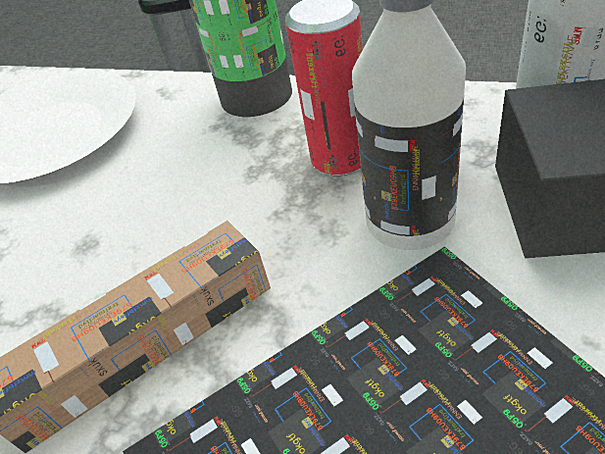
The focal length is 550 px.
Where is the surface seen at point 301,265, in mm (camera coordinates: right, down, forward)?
(-1, 28, 403)

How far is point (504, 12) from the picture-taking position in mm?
1868

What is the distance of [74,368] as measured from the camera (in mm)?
320

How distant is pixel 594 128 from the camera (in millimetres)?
348

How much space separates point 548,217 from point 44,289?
0.370 m

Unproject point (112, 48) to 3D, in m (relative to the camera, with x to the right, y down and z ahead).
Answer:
(-0.721, -0.676, 2.125)

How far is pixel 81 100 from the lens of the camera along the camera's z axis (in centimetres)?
61.6

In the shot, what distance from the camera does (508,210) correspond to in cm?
40.9

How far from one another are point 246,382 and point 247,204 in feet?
0.571

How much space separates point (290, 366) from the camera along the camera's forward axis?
0.331m

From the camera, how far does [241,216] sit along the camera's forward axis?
1.479 ft

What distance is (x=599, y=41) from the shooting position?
0.366m

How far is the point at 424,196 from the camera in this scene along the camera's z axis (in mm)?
359

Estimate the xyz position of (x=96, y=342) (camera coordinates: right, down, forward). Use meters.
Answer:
(-0.124, 0.070, 0.330)

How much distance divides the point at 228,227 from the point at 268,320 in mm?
69
